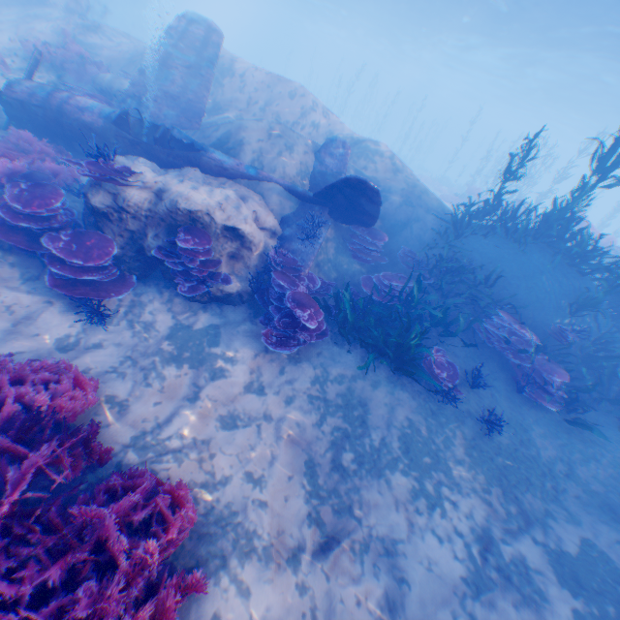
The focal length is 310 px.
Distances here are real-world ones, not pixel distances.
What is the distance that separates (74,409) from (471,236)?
10766 mm

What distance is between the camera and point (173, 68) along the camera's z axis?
1069cm

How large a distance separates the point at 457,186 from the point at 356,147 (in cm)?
3594

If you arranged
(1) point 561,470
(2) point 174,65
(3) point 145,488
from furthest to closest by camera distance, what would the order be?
(2) point 174,65 > (1) point 561,470 > (3) point 145,488

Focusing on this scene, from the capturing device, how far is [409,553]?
4.55 m

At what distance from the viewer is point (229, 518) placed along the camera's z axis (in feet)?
13.8

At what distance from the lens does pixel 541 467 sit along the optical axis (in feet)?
19.3

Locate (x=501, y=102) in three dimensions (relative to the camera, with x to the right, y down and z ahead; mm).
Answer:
(30667, -33306, 49688)

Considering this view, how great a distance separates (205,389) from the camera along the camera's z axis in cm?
594

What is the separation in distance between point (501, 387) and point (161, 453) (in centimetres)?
722

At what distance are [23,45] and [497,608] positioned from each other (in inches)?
873

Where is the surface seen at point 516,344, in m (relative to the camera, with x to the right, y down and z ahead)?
(4.98, 0.83, 7.46)

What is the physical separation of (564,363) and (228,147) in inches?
424

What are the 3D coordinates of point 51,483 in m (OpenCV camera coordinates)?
(-3.03, 2.04, 3.64)

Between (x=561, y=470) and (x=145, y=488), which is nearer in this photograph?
(x=145, y=488)

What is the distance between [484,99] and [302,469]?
68331mm

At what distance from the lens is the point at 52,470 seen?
11.6 feet

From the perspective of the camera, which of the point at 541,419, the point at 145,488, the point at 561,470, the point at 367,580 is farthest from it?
the point at 541,419

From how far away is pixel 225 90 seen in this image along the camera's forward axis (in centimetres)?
1315

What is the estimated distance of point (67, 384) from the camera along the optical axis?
4.36 m

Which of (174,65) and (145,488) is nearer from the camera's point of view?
(145,488)

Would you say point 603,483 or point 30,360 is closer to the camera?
point 30,360

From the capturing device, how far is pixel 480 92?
49562mm
